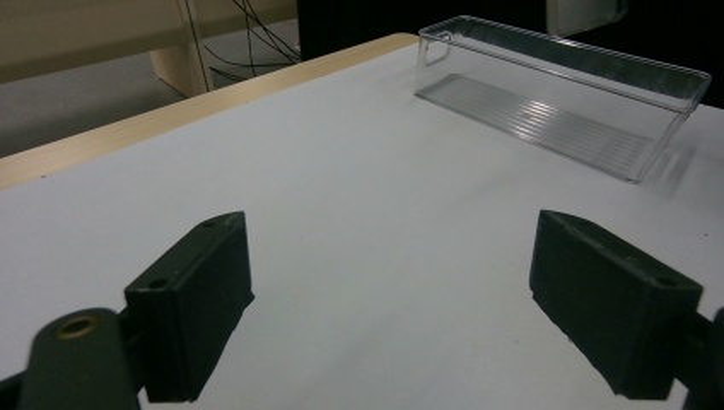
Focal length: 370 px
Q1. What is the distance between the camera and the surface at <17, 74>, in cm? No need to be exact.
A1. I'd estimate 122 cm.

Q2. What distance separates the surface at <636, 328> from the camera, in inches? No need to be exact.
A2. Estimated at 3 in.

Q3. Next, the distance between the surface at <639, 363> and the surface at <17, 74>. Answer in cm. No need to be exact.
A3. The distance is about 172 cm.

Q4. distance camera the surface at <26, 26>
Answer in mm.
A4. The surface at <26, 26> sits about 1176 mm away.

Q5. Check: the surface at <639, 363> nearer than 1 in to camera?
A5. No

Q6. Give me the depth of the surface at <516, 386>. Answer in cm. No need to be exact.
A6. I'd estimate 19 cm.

